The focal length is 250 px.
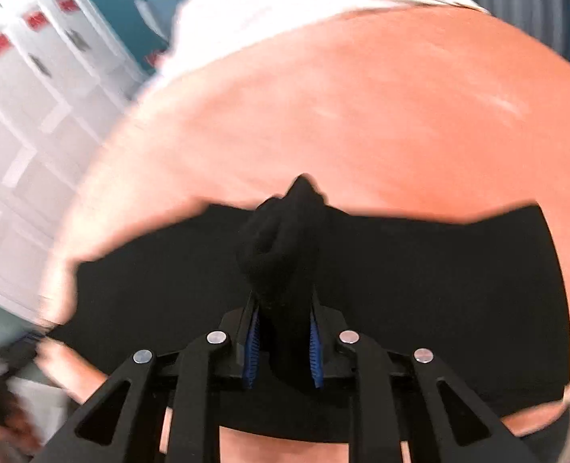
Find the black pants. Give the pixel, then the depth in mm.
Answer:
(365, 286), 179 mm

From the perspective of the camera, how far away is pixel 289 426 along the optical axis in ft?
0.48

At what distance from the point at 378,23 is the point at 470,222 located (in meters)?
0.66

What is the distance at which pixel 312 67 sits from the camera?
406mm

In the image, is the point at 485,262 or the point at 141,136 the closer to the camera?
the point at 485,262

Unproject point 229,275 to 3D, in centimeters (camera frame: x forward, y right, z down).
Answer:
(23.1, -5.3, 4.2)

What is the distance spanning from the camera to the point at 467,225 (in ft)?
0.55

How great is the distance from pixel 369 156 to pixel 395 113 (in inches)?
3.38

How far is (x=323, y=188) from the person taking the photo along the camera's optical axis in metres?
0.24

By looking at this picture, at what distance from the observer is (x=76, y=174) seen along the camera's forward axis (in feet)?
3.41

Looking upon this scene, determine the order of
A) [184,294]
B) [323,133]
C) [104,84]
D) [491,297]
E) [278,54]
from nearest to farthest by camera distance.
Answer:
[491,297]
[184,294]
[323,133]
[278,54]
[104,84]

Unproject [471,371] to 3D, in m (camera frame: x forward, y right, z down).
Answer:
(0.116, 0.131, 0.099)

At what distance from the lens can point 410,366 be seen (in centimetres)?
6.5

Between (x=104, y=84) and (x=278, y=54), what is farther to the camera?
(x=104, y=84)

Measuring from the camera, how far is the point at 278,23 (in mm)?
699

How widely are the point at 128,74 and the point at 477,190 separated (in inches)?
92.23

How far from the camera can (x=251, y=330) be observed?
0.09m

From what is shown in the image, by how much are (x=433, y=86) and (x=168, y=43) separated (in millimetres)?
1865
